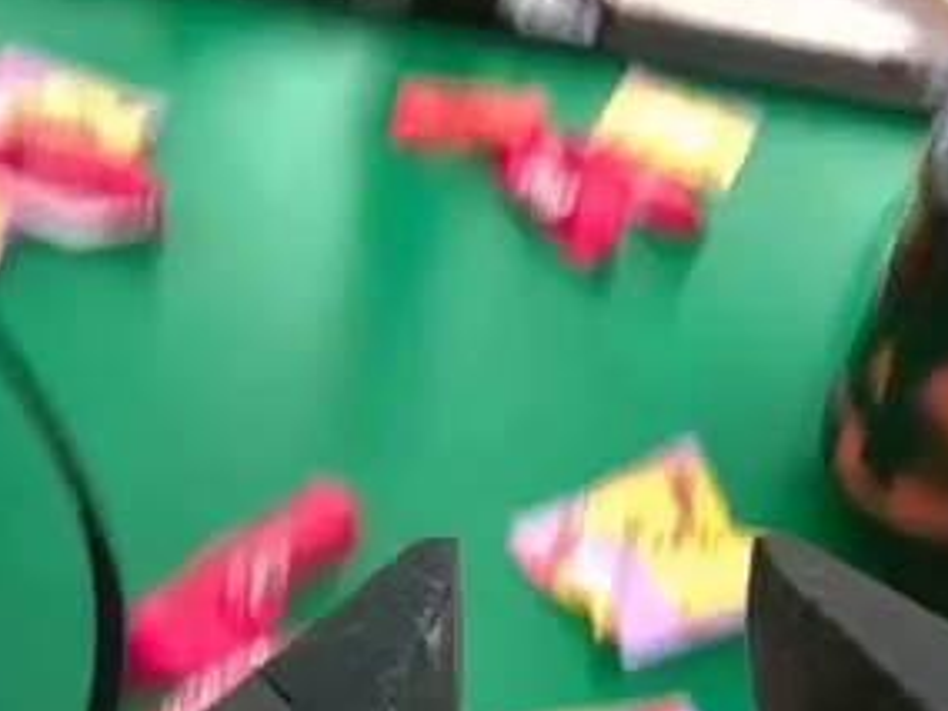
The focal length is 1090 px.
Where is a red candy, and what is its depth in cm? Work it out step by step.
Position in the image: (218, 605)
Endpoints: (130, 658), (358, 518)
Size in the image = √((358 - 130)² + (658 - 518)²) = 268 px
True size ≈ 7.9 cm
Depth = focal length · true size / size in the image = 1090 · 7.9 / 268 = 32.1 cm
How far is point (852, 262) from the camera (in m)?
0.57
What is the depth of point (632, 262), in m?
0.52
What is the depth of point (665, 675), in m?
0.34
